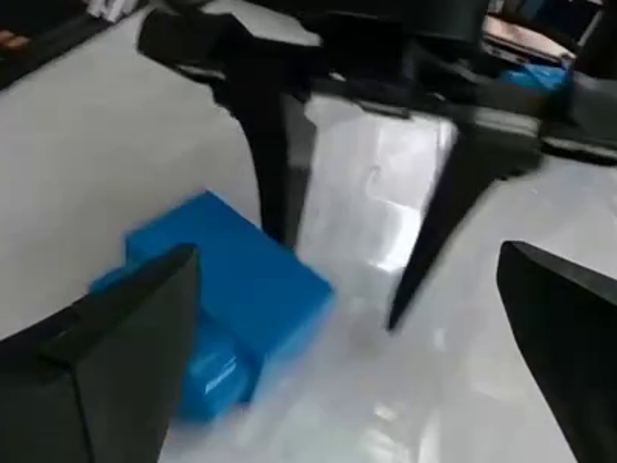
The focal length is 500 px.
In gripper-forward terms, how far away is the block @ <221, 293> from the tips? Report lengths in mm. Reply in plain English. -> Projected onto the approach axis, the distance from the fingertips to the block @ <221, 293> comes to 32 millimetres.
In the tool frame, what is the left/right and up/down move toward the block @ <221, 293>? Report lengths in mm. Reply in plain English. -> The in-plane displacement between the gripper axis and the block @ <221, 293> amounts to 34 millimetres left and 26 millimetres down.
